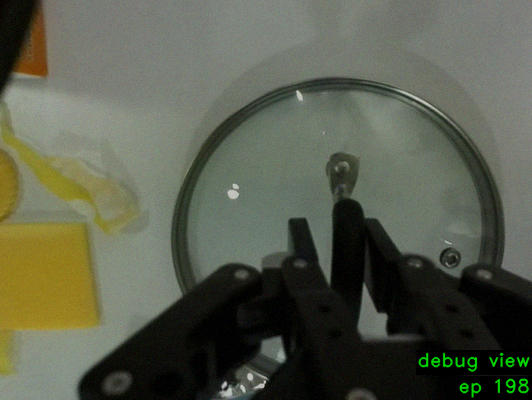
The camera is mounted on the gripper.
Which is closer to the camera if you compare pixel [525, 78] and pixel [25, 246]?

pixel [525, 78]

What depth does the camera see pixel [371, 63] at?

8.1 in

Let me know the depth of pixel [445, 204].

8.5 in

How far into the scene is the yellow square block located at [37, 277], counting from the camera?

9.4 in

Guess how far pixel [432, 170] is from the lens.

8.4 in

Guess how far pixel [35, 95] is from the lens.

8.5 in

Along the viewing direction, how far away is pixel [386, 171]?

8.4 in

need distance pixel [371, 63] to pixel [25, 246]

8.6 in

